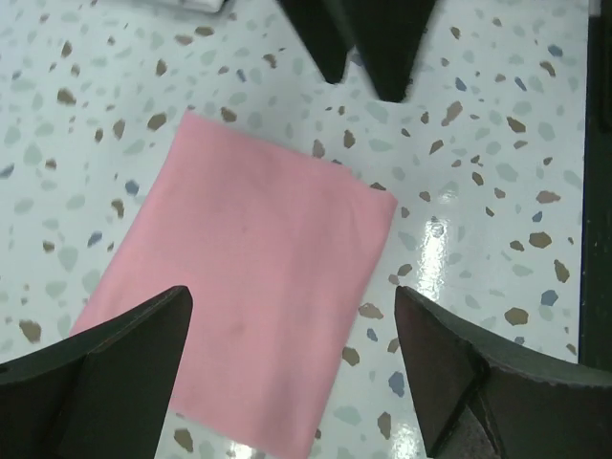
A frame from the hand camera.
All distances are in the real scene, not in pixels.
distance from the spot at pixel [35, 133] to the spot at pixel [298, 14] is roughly 31 centimeters
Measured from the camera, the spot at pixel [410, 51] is 15 centimeters away.
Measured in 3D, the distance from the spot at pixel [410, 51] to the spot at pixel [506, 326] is 24 centimeters.
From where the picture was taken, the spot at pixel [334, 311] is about 31 centimeters away.
